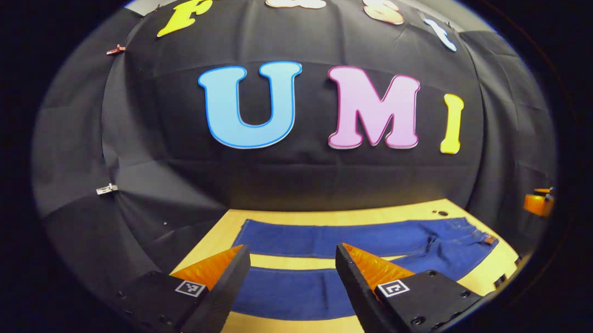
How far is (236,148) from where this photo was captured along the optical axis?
0.59 m

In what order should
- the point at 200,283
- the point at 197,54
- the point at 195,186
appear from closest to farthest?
the point at 200,283, the point at 197,54, the point at 195,186

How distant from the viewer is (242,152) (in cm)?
60.5

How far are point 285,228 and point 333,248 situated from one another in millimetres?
206

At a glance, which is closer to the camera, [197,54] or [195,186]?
[197,54]

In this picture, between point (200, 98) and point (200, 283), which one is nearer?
point (200, 283)

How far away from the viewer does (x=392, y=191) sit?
0.70m

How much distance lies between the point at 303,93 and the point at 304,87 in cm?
2.3

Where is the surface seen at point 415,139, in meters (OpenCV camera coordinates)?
(0.481, -0.124, 0.587)

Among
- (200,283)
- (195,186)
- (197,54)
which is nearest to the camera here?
(200,283)

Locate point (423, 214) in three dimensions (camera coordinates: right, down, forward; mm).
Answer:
(601, 258, 645)

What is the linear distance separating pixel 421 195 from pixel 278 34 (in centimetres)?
99.3

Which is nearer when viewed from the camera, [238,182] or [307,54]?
[307,54]

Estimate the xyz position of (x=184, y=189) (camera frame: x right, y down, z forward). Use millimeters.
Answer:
(-488, 112, 652)

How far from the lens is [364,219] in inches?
26.33

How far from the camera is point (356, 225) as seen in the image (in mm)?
625

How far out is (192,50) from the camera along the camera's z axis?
1.390 feet

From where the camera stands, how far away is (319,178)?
661 millimetres

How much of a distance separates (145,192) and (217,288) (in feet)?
2.37

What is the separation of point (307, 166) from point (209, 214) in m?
0.51

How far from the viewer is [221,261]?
4.38 inches

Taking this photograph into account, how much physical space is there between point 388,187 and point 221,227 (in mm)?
712

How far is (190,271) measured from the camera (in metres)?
0.09
